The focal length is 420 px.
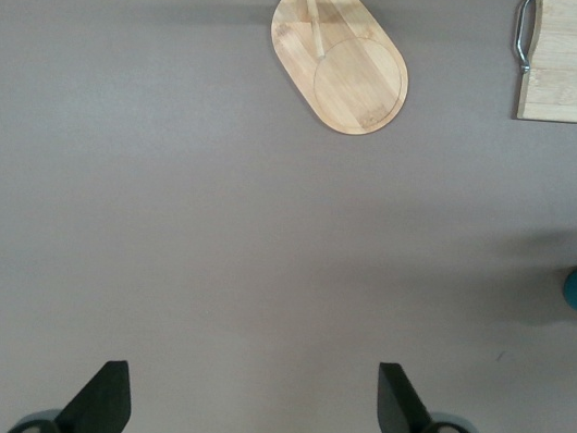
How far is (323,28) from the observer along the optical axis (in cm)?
57.2

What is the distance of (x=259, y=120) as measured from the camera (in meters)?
0.60

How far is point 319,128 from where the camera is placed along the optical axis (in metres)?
0.60

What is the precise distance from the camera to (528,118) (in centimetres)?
58.6

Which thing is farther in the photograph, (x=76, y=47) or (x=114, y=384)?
(x=76, y=47)

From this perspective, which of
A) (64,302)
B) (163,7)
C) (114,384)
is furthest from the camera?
(64,302)

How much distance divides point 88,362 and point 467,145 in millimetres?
664

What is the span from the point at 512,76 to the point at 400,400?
1.964ft

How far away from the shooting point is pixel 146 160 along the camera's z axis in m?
0.61

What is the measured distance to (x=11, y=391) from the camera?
660 mm

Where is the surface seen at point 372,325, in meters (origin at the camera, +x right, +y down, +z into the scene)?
(0.130, 0.168, 0.646)

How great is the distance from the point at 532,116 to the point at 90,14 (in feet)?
2.04

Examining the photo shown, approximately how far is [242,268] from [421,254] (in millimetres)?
268

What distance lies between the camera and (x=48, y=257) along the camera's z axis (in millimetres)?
626

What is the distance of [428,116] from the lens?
1.967 feet

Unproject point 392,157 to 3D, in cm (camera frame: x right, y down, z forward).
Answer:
(14.8, -8.4, 60.8)

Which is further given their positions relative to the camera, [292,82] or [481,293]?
[481,293]

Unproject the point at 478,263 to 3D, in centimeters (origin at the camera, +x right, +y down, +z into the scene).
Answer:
(28.4, 7.1, 63.2)

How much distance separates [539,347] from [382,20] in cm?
54.5

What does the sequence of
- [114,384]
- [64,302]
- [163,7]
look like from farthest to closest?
[64,302] > [163,7] > [114,384]

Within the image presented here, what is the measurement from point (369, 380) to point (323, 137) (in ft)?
1.26

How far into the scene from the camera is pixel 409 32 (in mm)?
582

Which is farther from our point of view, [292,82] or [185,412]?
[185,412]
